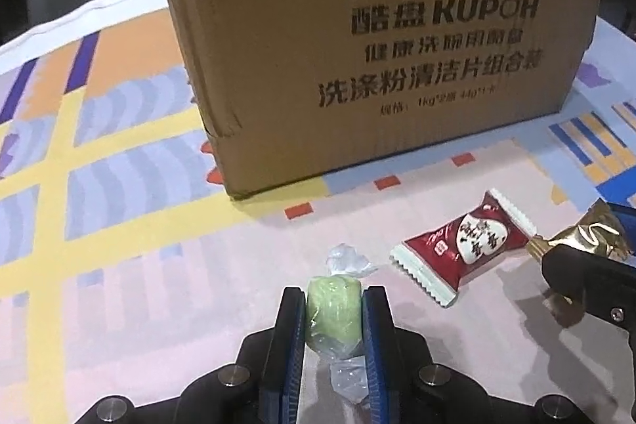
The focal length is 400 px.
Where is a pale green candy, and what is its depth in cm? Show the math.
Location: (335, 308)
Opposite edges: (334, 275), (334, 359)
Apparent size = 359 − 275 = 84 px
True size ≈ 2.6 cm
Distance = focal length × true size ÷ apparent size = 400 × 2.6 ÷ 84 = 12.4 cm
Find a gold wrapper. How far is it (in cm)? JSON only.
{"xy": [598, 232], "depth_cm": 13.0}
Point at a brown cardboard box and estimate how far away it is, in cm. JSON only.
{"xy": [364, 9], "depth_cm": 14.8}
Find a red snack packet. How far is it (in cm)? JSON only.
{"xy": [437, 258], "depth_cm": 16.9}
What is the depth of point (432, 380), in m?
0.074
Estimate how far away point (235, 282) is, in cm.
18.0
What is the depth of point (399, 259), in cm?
17.8
